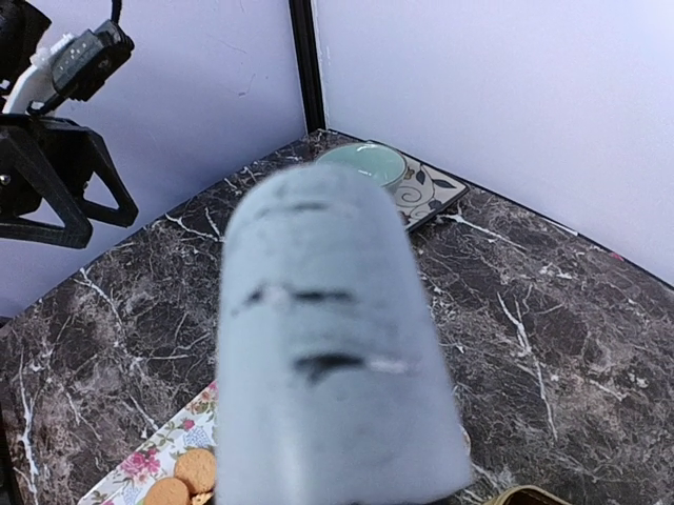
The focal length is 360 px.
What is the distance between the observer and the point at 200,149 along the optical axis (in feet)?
1.925

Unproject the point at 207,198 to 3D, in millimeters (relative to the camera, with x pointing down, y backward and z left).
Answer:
(-88, -553, 191)

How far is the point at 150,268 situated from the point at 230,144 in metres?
0.292

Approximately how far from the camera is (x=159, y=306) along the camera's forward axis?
0.397m

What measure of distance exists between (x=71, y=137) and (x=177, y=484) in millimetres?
277

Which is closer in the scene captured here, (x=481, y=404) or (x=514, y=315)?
(x=481, y=404)

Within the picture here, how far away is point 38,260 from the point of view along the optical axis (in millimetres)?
441

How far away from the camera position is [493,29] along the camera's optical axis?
37.6 cm

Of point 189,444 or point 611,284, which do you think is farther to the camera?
point 611,284

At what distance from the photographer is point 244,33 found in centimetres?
53.5

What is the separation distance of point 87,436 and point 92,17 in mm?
524

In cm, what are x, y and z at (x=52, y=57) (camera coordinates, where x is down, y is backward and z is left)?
(-12.0, -15.3, 16.9)

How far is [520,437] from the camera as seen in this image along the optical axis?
7.3 cm

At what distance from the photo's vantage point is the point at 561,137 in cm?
38.9

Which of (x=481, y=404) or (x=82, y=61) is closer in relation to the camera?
(x=82, y=61)

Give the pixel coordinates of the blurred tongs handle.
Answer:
(326,347)

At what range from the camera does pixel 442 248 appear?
1.385 ft

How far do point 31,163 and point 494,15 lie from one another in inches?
19.88
